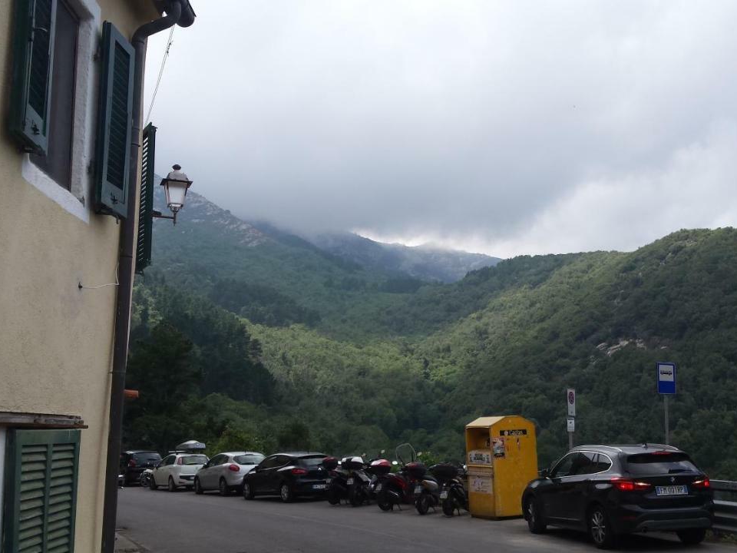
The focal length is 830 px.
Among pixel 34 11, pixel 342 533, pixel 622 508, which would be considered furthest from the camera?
pixel 342 533

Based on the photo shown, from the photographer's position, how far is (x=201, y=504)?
73.6 ft

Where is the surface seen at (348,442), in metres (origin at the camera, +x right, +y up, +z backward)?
(-1.89, -15.71, -78.60)

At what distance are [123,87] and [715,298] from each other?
77378mm

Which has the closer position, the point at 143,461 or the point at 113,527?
the point at 113,527

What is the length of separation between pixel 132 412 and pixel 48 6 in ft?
197

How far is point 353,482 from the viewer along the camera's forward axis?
21273 millimetres

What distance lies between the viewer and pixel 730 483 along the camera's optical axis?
1289cm

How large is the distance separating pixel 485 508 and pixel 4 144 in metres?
13.5

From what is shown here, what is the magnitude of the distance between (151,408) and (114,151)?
59.5 metres

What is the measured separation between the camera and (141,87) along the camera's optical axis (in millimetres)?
8444

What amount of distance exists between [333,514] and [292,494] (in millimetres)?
4266

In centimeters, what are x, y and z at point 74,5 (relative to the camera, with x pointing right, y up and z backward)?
(-234, 216, -675)

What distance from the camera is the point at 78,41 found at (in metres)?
6.92

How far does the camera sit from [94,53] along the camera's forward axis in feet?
23.6

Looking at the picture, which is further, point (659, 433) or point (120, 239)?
point (659, 433)

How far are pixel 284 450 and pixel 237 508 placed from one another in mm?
23937

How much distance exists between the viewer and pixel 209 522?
17508 millimetres

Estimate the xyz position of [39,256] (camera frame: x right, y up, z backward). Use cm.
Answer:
(-233, 14, -604)

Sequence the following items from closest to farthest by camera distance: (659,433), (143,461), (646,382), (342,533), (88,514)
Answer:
(88,514) < (342,533) < (143,461) < (659,433) < (646,382)

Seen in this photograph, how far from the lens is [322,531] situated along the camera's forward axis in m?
15.5

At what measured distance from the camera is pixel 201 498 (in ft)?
82.6

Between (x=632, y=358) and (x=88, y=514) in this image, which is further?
(x=632, y=358)
